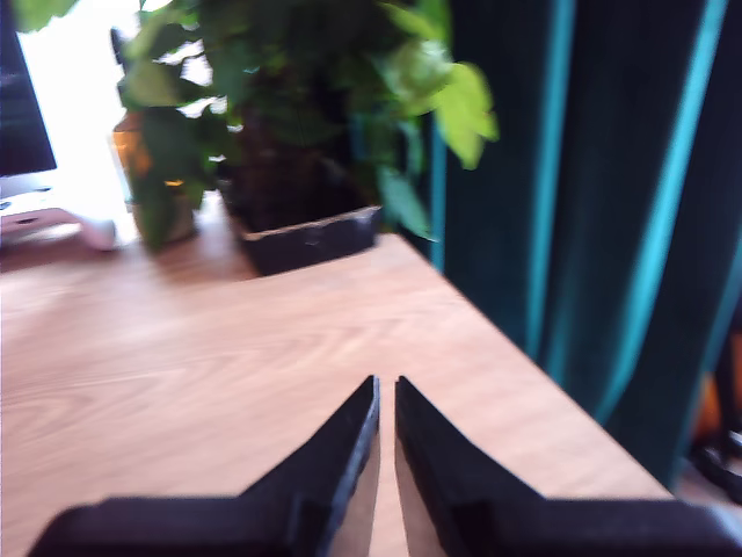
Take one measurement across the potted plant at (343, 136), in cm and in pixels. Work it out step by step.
True span ≈ 26.0 cm
Endpoints: (143, 136), (496, 136)
Span in the image = 496 − 143 = 353 px
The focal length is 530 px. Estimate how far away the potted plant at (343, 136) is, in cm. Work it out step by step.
Depth = focal length × true span / span in the image = 530 × 26.0 / 353 = 39.0 cm
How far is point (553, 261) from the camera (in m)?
0.70
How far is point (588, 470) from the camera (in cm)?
26.8
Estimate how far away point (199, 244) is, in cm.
51.9
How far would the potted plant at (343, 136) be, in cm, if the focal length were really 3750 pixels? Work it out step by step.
Depth = focal length × true span / span in the image = 3750 × 26.0 / 353 = 276.2 cm
